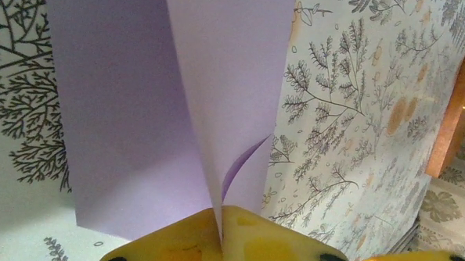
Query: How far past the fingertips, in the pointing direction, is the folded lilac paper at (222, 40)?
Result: 2.7 cm more.
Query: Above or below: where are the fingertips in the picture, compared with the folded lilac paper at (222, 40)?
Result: The fingertips appear below the folded lilac paper at (222, 40) in the picture.
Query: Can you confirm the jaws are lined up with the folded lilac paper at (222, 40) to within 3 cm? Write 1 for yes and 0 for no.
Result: 0
